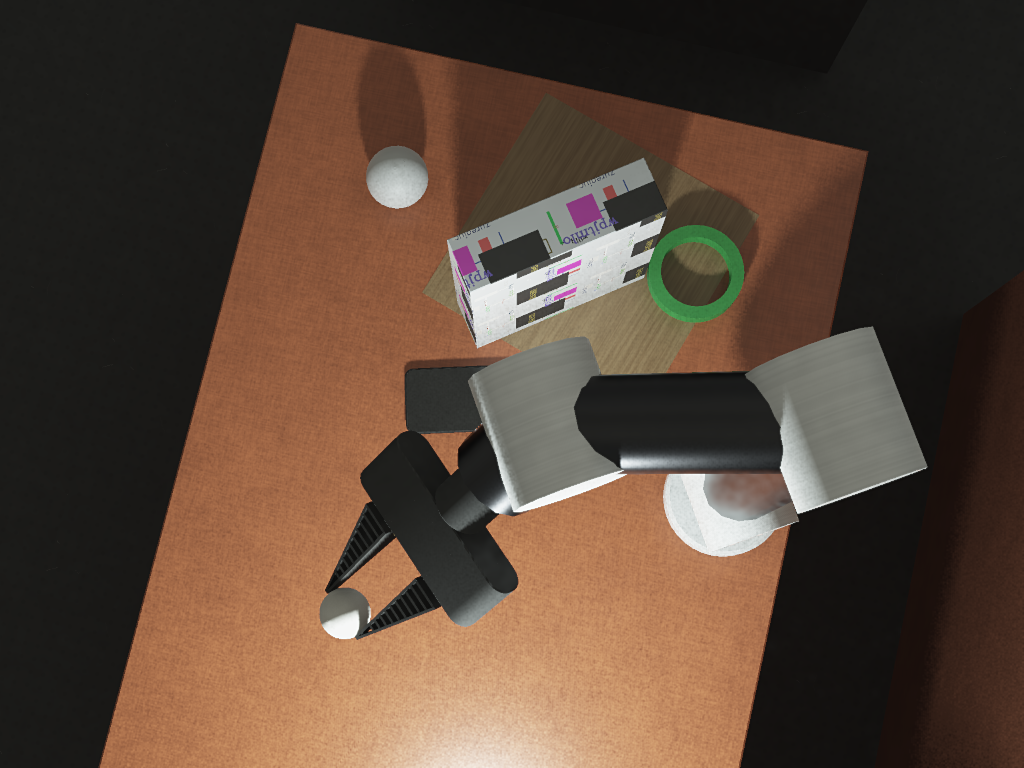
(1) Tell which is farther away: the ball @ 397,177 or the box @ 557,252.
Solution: The ball.
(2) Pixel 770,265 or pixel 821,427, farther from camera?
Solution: Pixel 770,265.
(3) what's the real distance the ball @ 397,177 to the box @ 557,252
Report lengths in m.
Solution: 0.31 m.
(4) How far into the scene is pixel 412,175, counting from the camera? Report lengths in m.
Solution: 1.76 m.
